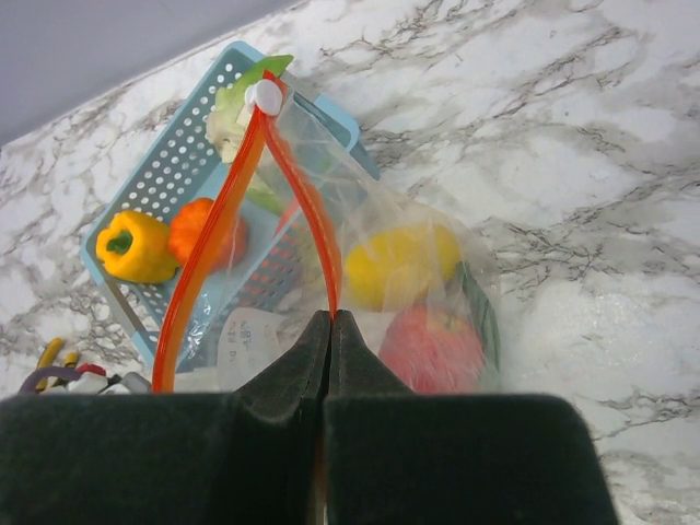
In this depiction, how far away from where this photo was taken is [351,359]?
0.323ft

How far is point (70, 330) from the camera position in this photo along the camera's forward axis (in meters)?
0.58

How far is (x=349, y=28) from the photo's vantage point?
497mm

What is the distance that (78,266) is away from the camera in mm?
606

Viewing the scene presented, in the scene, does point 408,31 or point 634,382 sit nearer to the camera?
point 634,382

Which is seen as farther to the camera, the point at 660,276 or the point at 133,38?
the point at 133,38

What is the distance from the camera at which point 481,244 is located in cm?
38.6

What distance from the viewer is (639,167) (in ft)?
1.14

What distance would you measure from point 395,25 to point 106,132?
0.46m

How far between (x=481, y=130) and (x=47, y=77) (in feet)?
2.10

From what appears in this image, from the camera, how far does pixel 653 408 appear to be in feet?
1.02

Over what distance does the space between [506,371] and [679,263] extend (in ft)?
0.51

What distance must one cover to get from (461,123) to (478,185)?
6.8 centimetres

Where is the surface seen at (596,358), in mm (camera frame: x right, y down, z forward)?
(190, 73, 332)

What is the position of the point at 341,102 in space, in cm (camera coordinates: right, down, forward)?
(-1.2, -18.2, 48.0)

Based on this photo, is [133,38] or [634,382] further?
[133,38]

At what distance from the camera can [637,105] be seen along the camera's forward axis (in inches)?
14.06
